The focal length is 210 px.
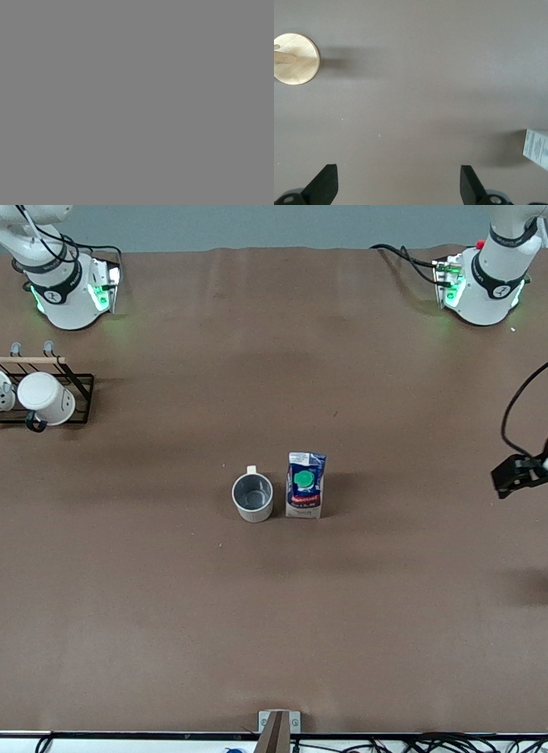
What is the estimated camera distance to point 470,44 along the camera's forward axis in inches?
20.22

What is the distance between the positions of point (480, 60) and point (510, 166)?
0.959 feet

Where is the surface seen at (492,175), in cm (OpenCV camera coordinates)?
(21.8, 19.4, 55.5)

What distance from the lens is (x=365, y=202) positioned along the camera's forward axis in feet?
1.841

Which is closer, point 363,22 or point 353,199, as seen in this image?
point 363,22

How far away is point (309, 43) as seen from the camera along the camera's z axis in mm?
498

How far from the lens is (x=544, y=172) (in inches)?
21.88

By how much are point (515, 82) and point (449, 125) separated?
0.658 feet

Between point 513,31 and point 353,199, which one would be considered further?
point 353,199

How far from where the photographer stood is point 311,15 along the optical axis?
1.645 feet

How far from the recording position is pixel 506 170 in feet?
1.817

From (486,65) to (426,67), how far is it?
152mm

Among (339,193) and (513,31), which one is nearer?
(513,31)

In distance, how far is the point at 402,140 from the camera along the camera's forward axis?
0.541 meters

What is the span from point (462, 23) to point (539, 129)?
1.099 ft

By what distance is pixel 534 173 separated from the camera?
556 millimetres

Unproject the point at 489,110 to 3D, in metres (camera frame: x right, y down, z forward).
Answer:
(0.202, 0.021, 0.534)

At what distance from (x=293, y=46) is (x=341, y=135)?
0.246 m

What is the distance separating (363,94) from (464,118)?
0.863 ft

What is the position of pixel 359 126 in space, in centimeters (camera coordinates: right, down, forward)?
(-13.1, 6.1, 53.6)

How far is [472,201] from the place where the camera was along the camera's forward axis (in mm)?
120
